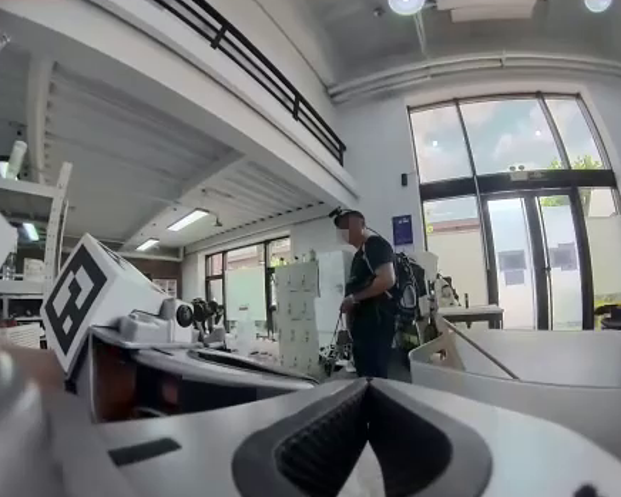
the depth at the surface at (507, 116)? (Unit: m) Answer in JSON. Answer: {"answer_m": 2.62}
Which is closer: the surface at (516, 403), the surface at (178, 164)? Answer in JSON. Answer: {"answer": "surface at (516, 403)"}
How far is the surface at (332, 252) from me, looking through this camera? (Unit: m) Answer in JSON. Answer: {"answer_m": 3.25}
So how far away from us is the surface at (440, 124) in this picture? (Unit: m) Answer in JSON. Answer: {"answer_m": 3.33}
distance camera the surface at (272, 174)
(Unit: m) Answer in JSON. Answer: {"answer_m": 3.01}
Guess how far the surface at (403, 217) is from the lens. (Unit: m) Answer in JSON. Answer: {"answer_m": 3.15}
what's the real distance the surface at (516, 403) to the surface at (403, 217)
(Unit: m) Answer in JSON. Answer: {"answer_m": 3.31}
